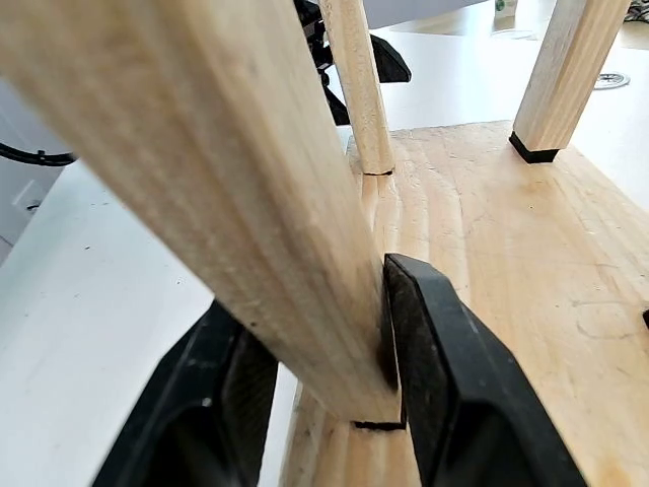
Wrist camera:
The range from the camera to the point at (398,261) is 0.087 m.
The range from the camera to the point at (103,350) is 0.162 m.
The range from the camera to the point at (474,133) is 0.253 m.
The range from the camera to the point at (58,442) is 0.128 m.
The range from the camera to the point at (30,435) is 0.133 m.
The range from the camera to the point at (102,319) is 0.180 m.
